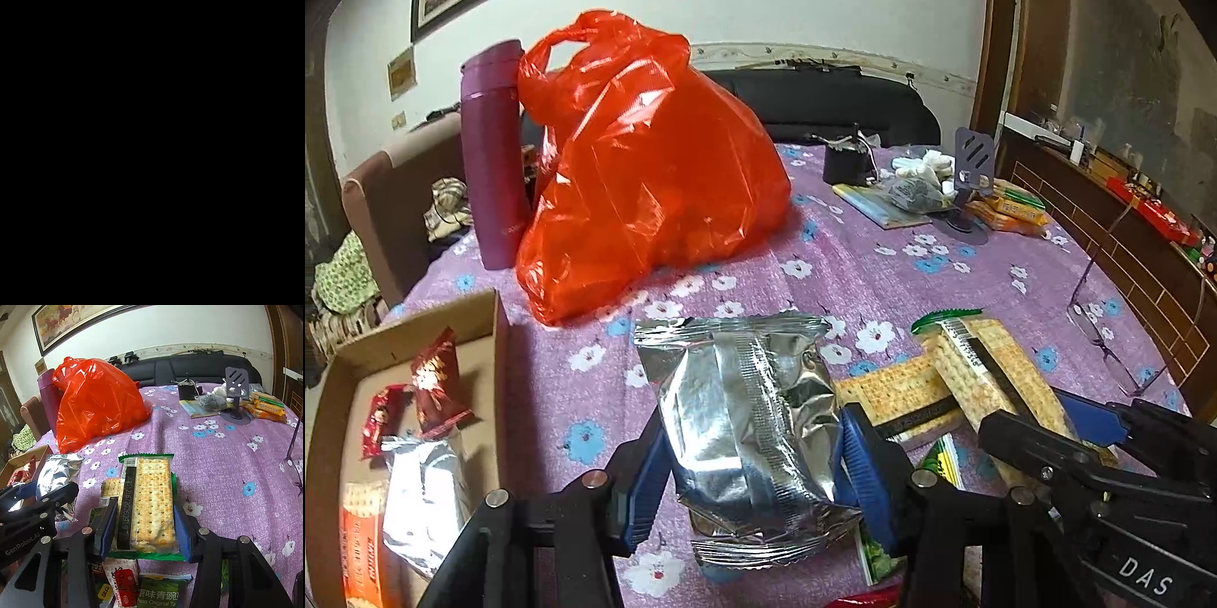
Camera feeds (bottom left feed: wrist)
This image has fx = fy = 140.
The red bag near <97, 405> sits 28 cm from the camera.
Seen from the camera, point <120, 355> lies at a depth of 135 cm.
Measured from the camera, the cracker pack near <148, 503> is 11 cm away.
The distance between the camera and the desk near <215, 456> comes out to 22 cm.
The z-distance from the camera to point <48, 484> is 13 cm.
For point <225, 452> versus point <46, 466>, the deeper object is point <225, 452>.
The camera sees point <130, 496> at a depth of 11 cm.
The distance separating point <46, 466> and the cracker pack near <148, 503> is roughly 14 cm.
